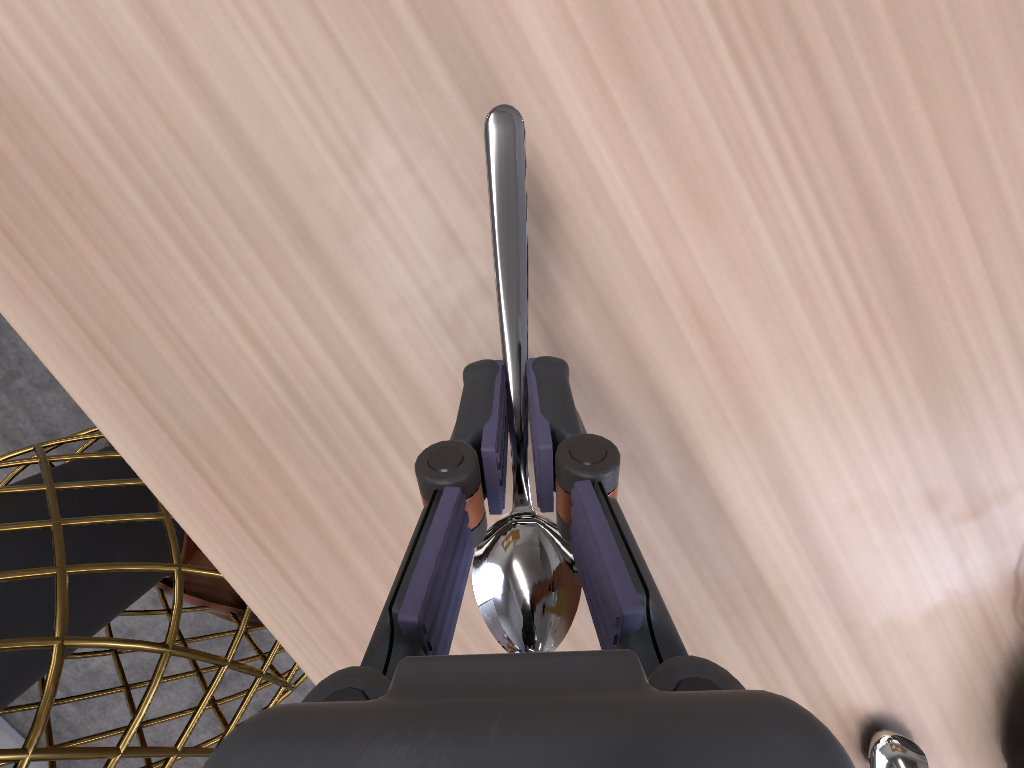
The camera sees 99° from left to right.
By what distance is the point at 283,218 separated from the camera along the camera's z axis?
0.192 metres

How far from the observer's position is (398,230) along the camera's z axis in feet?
0.628

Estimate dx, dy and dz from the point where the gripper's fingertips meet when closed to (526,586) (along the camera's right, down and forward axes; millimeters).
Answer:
(4, 69, 32)

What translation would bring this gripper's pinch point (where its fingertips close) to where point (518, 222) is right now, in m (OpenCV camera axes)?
(0.000, -0.061, 0.002)

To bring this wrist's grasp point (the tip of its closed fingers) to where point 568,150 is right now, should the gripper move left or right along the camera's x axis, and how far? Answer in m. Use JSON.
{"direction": "right", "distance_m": 0.022}

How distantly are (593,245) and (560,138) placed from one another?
0.045 meters

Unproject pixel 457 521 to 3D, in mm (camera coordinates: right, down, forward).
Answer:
(-11, 29, 91)

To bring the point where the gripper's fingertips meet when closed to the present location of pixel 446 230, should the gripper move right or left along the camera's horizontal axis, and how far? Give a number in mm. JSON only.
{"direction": "left", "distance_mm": 31}

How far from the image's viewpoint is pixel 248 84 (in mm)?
180

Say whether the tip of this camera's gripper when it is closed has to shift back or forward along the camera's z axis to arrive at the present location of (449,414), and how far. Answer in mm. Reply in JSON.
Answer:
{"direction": "forward", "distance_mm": 74}

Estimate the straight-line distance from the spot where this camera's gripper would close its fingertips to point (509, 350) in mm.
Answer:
21

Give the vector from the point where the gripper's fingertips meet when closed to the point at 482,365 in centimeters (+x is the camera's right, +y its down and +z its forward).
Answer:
(-1.1, -1.5, 0.0)

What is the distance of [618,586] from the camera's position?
0.074 meters

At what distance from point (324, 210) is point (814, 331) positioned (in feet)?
0.737

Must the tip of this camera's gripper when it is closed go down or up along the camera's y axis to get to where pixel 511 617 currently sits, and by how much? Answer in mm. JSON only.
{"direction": "down", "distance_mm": 80}

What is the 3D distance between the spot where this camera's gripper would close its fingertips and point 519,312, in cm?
3.3

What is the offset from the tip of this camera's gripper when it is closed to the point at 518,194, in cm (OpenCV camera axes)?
(0.0, -6.9, 0.1)

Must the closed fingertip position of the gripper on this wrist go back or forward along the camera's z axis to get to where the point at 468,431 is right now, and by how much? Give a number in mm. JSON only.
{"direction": "back", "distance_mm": 25}

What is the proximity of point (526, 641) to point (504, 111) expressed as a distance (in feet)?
0.603

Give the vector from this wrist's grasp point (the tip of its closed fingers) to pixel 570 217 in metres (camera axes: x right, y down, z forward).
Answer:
(0.023, -0.081, 0.053)
